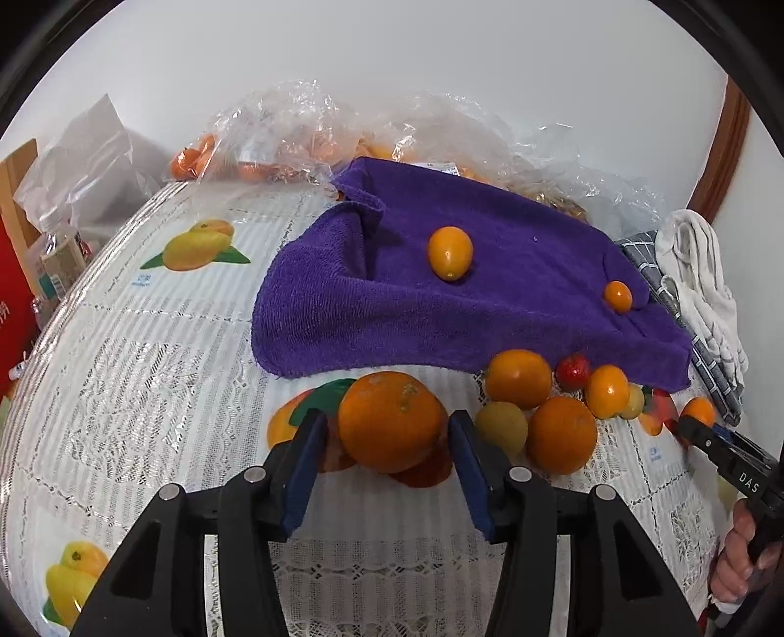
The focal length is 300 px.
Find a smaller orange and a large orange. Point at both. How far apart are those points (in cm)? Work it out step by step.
Smaller orange: pixel (616, 295), depth ≈ 22.3 cm
Large orange: pixel (390, 419), depth ≈ 10.3 cm
Difference across the image ≈ 22.8 cm
Depth difference = 22.3 - 10.3 = 12.0 cm
Total distance = √(difference across the image² + depth difference²) = √(22.8² + 12.0²) = 25.8 cm
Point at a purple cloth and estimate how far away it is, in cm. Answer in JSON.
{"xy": [352, 295], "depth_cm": 12.8}
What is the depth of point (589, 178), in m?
0.29
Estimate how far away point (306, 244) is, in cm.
14.1
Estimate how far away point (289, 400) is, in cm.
12.9
